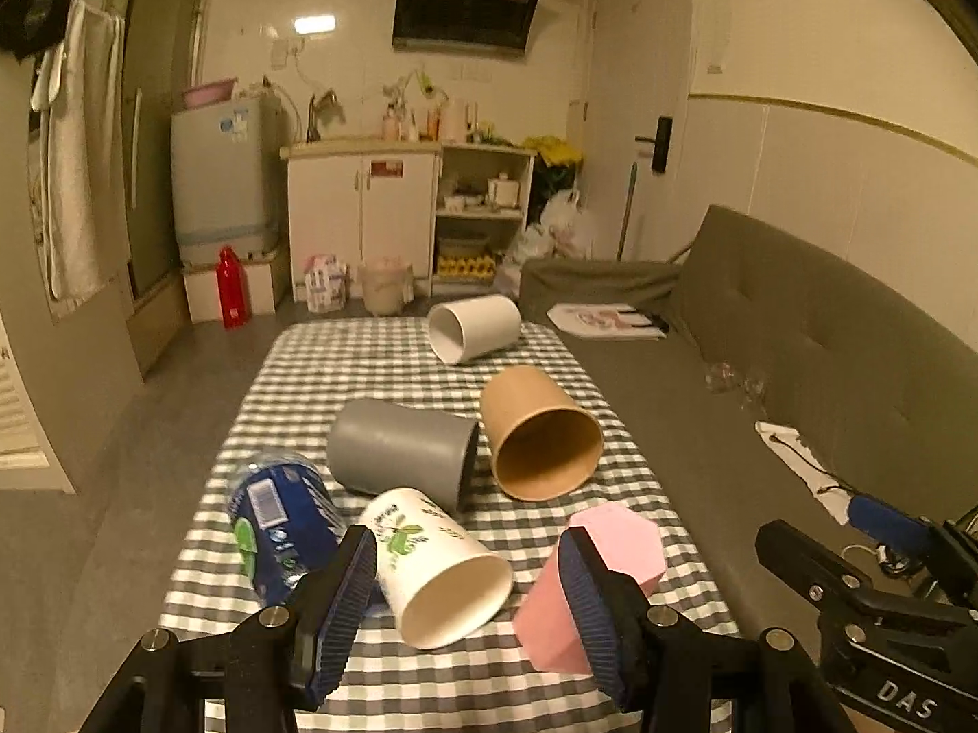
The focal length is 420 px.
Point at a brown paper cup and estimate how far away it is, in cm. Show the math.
Position in the image: (540, 443)
Edges: (527, 365), (558, 497)
Apparent span = √((558 - 527)² + (497 - 365)²) = 136 px
Real span ≈ 11.2 cm
Distance = focal length × real span / apparent span = 420 × 11.2 / 136 = 34.6 cm
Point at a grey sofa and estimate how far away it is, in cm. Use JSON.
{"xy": [825, 385], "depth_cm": 70.0}
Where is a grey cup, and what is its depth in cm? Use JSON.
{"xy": [400, 450], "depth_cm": 28.0}
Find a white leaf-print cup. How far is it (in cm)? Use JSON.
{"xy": [437, 580], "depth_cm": 19.6}
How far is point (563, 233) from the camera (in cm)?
197.8
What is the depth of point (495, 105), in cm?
185.1
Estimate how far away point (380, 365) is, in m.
0.486
